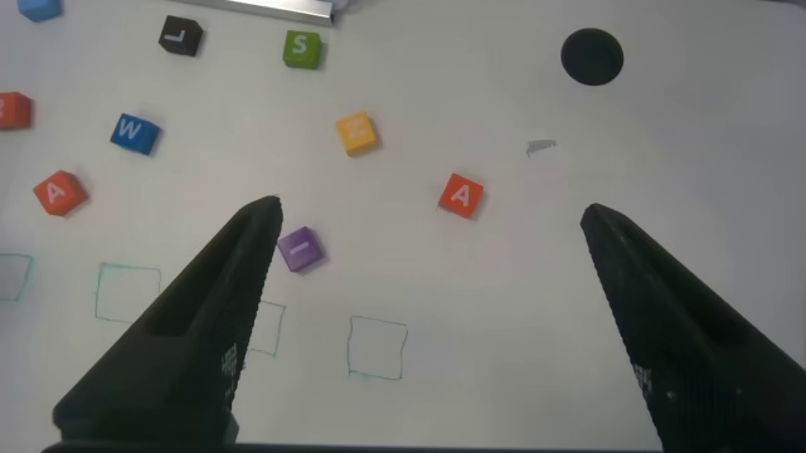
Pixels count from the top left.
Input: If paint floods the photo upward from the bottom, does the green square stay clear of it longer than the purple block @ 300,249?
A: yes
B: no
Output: A
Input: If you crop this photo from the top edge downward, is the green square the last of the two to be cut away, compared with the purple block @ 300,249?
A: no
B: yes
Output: A
